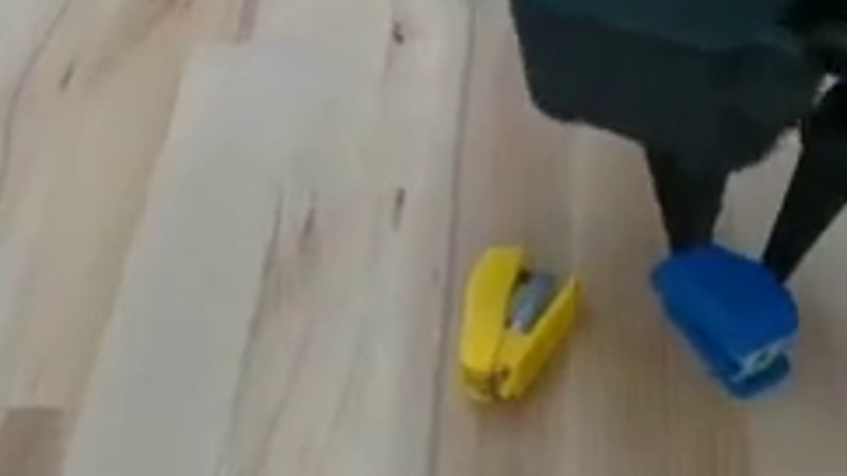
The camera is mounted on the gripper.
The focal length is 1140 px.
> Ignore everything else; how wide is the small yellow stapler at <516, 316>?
It's about 0.025 metres across.
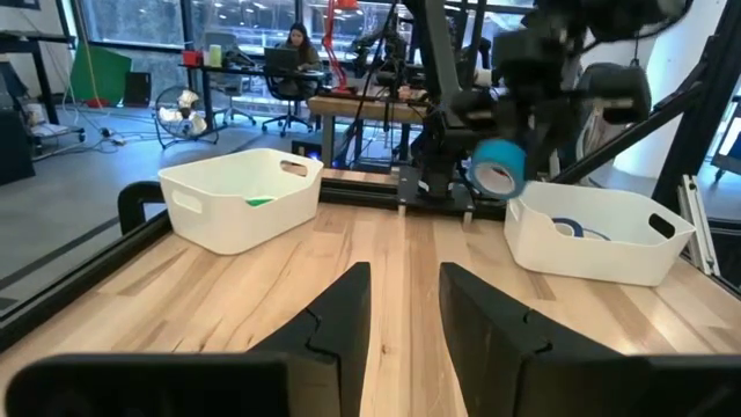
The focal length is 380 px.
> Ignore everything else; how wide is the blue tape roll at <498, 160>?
It's about 0.053 metres across.
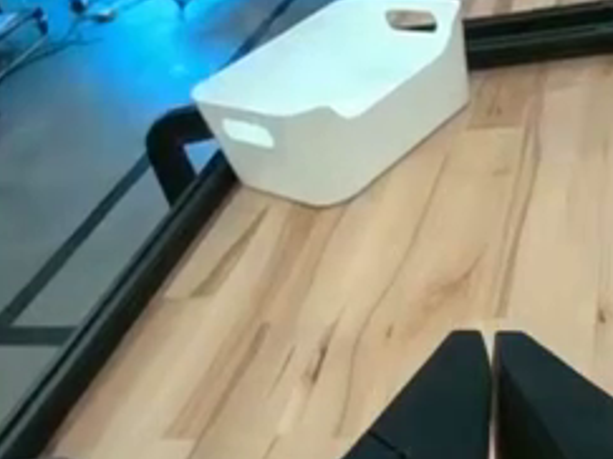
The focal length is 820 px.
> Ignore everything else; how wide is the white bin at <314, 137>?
It's about 0.208 metres across.
